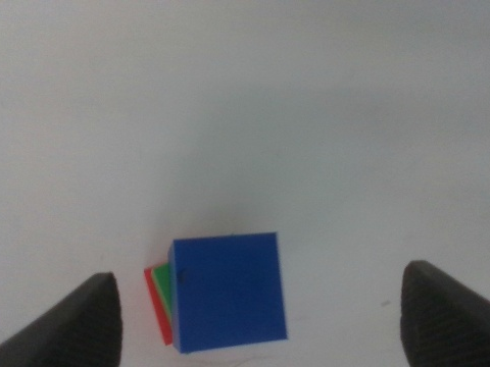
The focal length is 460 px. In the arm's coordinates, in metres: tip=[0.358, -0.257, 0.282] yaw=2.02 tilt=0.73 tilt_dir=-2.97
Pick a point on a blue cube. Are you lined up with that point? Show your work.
Blue cube: at (230, 291)
Where the gripper would land, going straight down: (214, 314)
Gap right in the picture ~ 0.008 m
Gap up in the picture ~ 0.010 m
Picture right, in the arm's axes = (cos(yaw), sin(yaw)) = (cos(2.02), sin(2.02)) = (-0.434, 0.901)
Picture up, in the arm's axes = (-sin(yaw), cos(yaw)) = (-0.901, -0.434)
Move = gap right * picture right + gap up * picture up = 0.008 * (-0.434, 0.901) + 0.010 * (-0.901, -0.434) = (-0.012, 0.003) m
Goal = tip + move = (0.358, -0.257) + (-0.012, 0.003) = (0.346, -0.254) m
Length of the move = sqrt((-0.012)**2 + 0.003**2) = 0.012 m
Lined up (within 0.02 m)? 0.012 < 0.02, so yes
